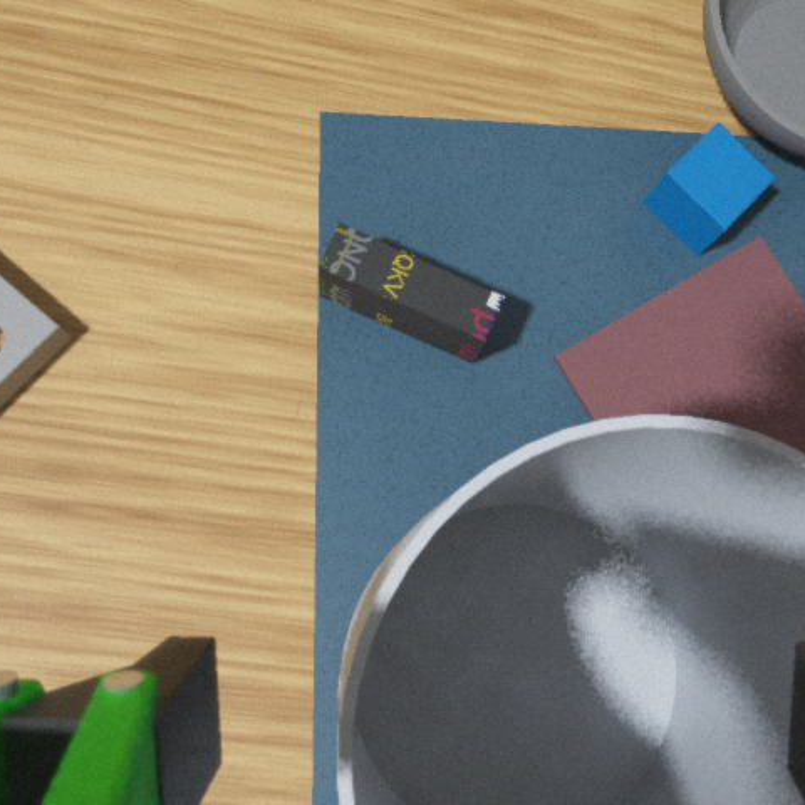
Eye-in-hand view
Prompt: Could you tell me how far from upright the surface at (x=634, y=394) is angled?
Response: approximately 90 degrees

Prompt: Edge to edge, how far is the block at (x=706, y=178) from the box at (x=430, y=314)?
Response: approximately 8 cm

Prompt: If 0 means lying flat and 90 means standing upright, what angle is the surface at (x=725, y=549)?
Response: approximately 89 degrees

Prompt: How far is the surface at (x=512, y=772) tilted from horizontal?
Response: approximately 0 degrees

